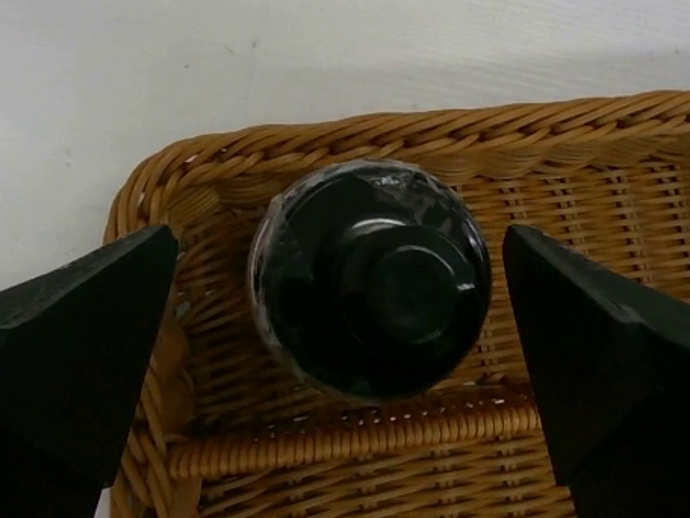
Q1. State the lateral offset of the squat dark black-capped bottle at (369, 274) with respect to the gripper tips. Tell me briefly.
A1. Best guess: 0.8 centimeters right.

